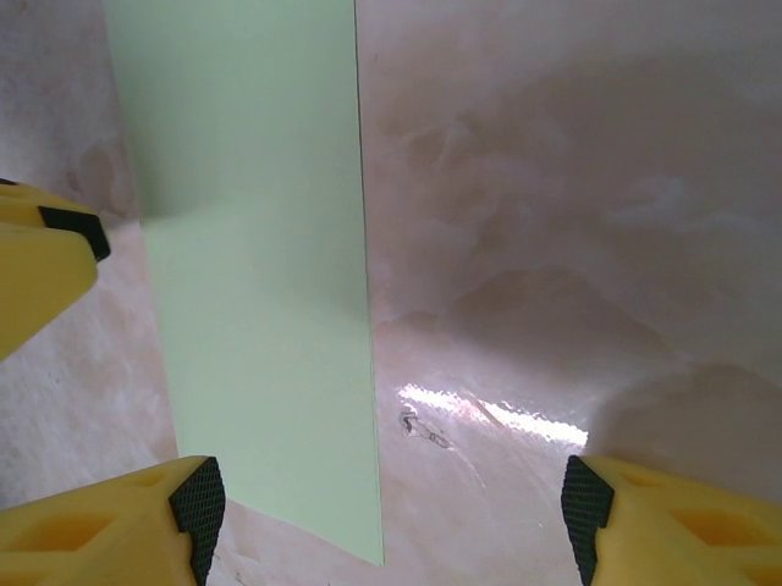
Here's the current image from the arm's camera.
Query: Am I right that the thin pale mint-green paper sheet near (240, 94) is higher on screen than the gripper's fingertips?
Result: Yes.
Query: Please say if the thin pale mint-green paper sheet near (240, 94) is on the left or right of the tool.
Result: Left.
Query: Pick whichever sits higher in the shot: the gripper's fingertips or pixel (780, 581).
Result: The gripper's fingertips.
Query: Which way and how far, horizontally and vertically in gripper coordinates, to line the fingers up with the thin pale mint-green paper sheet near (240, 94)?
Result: 4.2 centimeters to the left, 6.6 centimeters up.
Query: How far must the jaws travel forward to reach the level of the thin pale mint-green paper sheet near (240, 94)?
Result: 7.5 centimeters.
